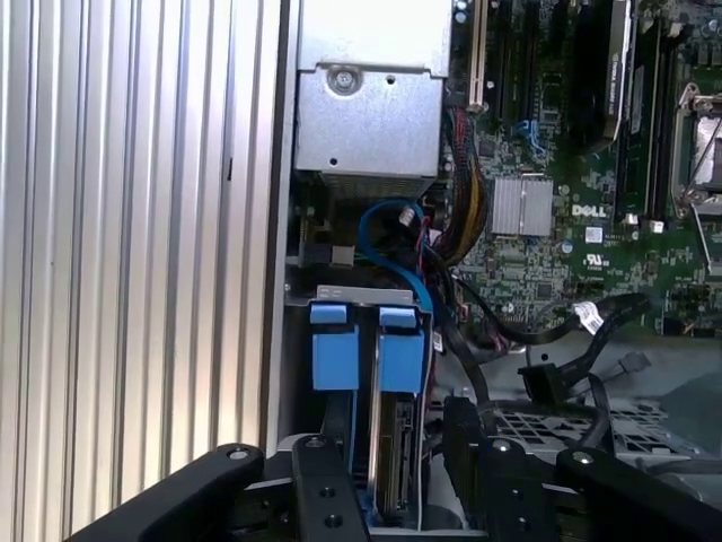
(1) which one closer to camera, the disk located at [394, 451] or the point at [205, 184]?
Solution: The disk located at [394, 451]
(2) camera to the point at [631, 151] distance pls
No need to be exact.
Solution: ~32 cm
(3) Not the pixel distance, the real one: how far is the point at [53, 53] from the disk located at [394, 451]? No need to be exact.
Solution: ~40 cm
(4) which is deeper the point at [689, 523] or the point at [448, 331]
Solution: The point at [448, 331]
